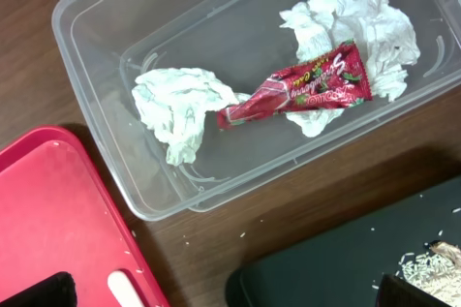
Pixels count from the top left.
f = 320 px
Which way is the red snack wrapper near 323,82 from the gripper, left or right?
Right.
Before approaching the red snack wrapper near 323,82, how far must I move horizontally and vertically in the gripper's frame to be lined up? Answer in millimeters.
Right by 83 millimeters, up by 30 millimeters.
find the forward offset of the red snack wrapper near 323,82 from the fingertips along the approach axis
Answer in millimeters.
~207 millimeters.
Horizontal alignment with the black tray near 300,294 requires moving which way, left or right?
Right.
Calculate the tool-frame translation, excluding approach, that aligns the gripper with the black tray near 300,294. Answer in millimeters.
Right by 70 millimeters, down by 158 millimeters.
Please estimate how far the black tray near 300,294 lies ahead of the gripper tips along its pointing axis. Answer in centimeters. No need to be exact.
~15 centimeters.
